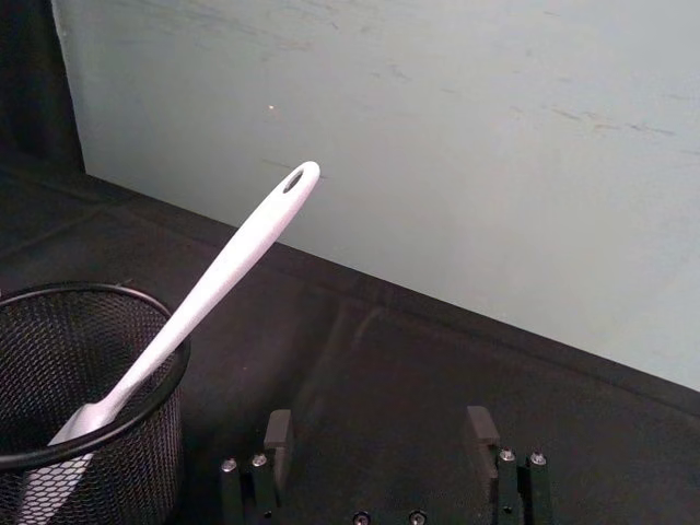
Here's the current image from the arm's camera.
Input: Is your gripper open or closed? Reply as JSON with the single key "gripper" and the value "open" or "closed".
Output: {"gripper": "open"}
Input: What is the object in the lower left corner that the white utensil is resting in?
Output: A black mesh cup
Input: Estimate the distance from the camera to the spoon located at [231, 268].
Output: ~15.9cm.
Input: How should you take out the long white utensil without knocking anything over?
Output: Grip it by the upper part of its handle and draw it out slowly along its slant.
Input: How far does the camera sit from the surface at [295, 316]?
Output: ~34.8cm.
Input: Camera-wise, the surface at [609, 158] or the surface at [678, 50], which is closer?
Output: The surface at [678, 50].
